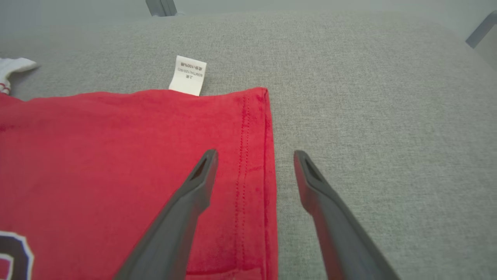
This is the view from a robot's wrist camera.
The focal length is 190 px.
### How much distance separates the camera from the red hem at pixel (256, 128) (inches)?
Approximately 5.8 in

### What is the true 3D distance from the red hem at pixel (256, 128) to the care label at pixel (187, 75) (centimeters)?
Approximately 7.8 cm

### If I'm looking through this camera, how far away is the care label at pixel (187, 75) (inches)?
Approximately 6.6 in

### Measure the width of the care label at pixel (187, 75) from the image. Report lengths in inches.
Approximately 1.0 in

